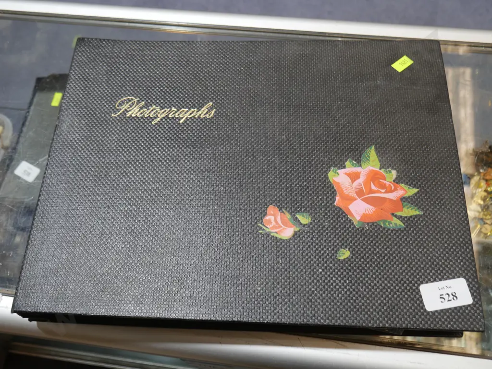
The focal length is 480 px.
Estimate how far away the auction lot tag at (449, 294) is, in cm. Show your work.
Edges: (422, 299), (469, 290)
True size ≈ 3.9 cm
Size in the image = √((469 - 422)² + (299 - 290)²) = 48 px
Depth = focal length · true size / size in the image = 480 · 3.9 / 48 = 39.0 cm
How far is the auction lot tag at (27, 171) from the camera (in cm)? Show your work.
Edges: (17, 166), (36, 177)
True size ≈ 2.9 cm
Size in the image = √((36 - 17)² + (177 - 166)²) = 22 px
Depth = focal length · true size / size in the image = 480 · 2.9 / 22 = 63.3 cm
